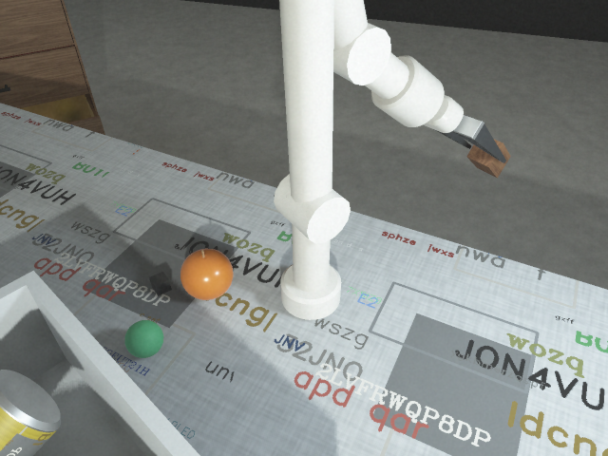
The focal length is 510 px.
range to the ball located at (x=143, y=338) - 52 centimetres
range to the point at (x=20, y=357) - 50 centimetres
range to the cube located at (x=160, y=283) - 60 centimetres
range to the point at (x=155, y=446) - 39 centimetres
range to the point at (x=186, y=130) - 216 centimetres
